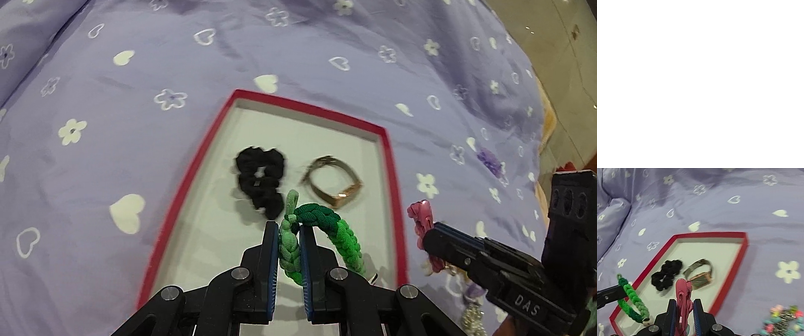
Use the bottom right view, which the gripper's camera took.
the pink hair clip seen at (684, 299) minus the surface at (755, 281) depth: -2.8 inches
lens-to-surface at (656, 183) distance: 19.2 inches
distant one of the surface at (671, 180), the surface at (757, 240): the surface at (671, 180)
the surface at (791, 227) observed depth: 8.8 inches
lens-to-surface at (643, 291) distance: 11.1 inches
